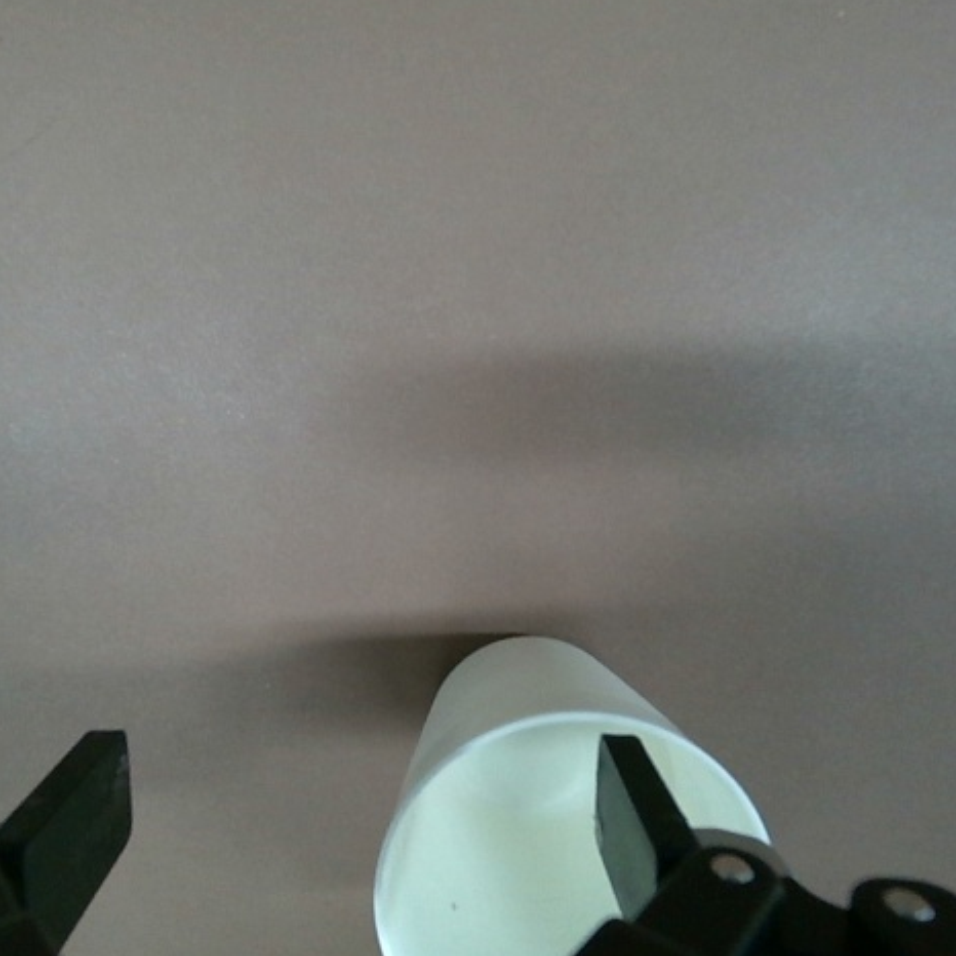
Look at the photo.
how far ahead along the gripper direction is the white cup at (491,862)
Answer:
Around 39 millimeters forward.
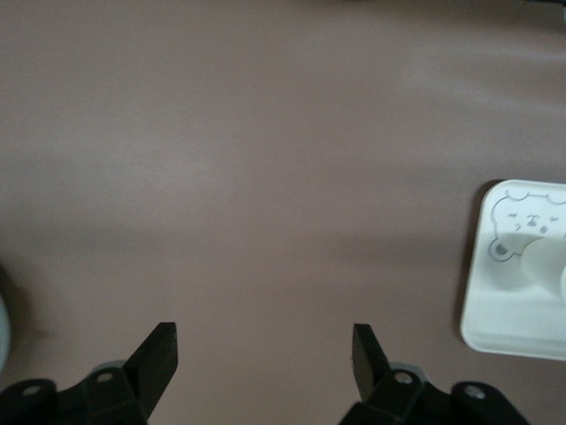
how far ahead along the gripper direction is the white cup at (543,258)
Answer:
Around 254 millimeters forward.
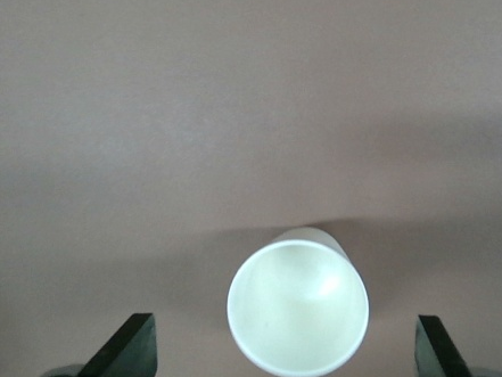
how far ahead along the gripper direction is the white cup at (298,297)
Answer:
Around 153 millimeters forward.
